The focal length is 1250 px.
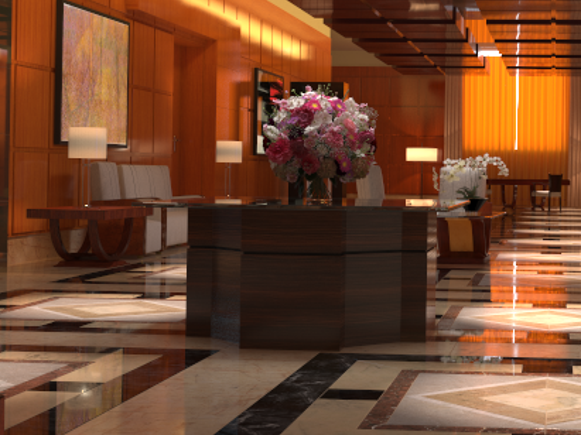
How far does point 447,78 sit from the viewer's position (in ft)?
110

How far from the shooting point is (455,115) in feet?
110

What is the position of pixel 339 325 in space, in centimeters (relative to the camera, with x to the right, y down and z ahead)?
(26, 55, 642)

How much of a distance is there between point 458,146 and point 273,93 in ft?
41.0

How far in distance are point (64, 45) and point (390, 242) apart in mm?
7040

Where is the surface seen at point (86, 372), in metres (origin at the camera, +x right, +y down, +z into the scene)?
(-0.90, 0.69, 5.83)

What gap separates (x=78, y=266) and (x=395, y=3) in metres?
7.54

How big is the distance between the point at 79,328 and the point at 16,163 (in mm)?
4954

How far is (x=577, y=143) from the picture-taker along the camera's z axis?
108 ft

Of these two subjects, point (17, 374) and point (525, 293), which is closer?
point (17, 374)

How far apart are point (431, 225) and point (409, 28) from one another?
1417cm

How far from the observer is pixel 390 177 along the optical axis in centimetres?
3412

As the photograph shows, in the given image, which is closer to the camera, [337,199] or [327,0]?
[337,199]

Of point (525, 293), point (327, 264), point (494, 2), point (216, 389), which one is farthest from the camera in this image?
point (494, 2)

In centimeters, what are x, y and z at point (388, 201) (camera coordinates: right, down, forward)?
(56, -9, 722)

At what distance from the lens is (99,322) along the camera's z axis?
7646 mm

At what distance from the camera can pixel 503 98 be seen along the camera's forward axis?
33.4 metres

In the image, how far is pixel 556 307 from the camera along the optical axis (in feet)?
27.8

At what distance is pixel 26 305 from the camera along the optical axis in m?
8.56

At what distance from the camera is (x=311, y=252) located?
6.44 m

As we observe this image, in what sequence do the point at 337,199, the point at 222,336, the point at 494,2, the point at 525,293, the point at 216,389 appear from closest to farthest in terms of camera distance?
1. the point at 216,389
2. the point at 222,336
3. the point at 337,199
4. the point at 525,293
5. the point at 494,2

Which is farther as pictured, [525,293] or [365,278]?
[525,293]

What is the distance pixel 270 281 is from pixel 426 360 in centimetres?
93
